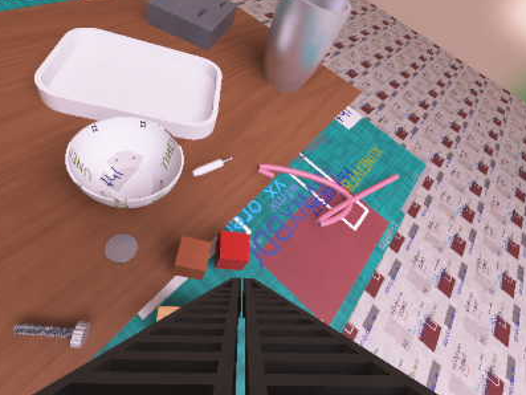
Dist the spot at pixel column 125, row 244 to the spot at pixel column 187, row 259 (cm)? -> About 5 cm.
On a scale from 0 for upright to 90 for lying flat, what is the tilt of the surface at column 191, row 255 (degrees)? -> About 90 degrees.
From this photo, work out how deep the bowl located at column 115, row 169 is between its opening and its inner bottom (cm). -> About 4 cm.
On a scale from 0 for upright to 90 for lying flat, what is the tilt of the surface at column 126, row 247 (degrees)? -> About 90 degrees.
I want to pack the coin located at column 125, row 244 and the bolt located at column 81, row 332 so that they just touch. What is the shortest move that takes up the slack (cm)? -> About 4 cm.
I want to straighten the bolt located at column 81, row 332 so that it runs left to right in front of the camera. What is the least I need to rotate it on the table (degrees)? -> About 1 degree.
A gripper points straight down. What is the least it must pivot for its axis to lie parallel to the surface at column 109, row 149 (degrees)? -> About 34 degrees.
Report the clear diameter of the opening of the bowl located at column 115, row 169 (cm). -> About 8 cm.
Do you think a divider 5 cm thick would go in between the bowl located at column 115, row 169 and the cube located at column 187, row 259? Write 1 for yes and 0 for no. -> 0
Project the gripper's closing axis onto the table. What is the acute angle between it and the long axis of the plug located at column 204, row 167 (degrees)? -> About 38 degrees.
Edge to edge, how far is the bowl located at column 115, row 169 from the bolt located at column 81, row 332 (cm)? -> About 7 cm.
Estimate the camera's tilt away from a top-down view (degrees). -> About 38 degrees.
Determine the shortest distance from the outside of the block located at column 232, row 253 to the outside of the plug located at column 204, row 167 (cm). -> About 7 cm.
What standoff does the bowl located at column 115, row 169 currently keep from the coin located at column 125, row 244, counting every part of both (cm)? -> About 2 cm.
